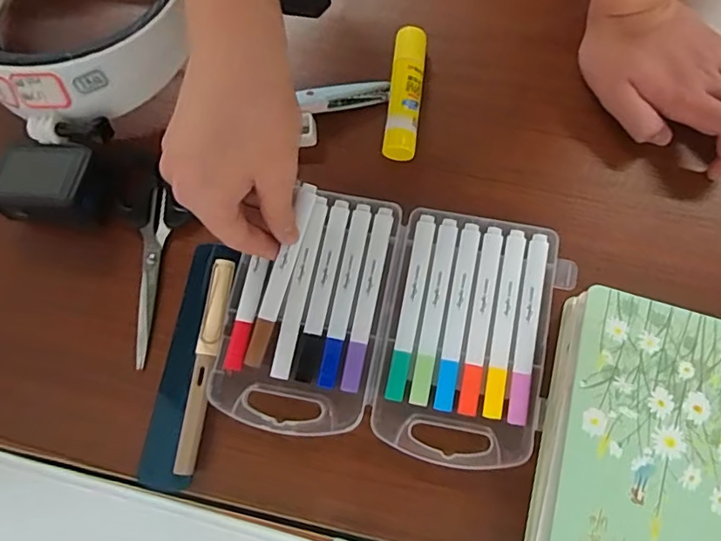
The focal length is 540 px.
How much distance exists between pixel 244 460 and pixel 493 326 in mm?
186

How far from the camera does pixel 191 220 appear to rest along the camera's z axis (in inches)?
15.67

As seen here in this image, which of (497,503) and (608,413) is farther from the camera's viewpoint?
(497,503)

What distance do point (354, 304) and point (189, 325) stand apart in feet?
0.39

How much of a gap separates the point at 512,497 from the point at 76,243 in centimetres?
35.7

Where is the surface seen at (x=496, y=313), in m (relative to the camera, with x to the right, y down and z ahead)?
(0.091, 0.029, 0.352)

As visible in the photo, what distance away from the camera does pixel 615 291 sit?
1.030 ft

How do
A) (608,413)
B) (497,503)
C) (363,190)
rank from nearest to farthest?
(608,413) < (497,503) < (363,190)

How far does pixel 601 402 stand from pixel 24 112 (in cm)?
42.7

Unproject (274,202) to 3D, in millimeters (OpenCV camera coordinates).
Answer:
(-51, -41, 329)

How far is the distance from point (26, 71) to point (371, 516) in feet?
1.20

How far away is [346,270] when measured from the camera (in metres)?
0.37

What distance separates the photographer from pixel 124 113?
40.1cm

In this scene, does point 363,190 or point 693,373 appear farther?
point 363,190

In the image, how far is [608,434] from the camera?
0.30m

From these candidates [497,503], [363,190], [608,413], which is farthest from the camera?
[363,190]

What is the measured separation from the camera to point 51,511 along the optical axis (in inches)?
29.25

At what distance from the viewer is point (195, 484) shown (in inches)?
14.23

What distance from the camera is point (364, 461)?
0.35 metres

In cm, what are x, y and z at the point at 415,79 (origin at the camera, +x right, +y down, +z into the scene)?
(4.1, -13.9, 39.1)

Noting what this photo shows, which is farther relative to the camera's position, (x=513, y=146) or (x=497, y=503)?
(x=513, y=146)

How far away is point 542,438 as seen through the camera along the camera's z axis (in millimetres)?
340

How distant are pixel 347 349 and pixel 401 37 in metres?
0.24
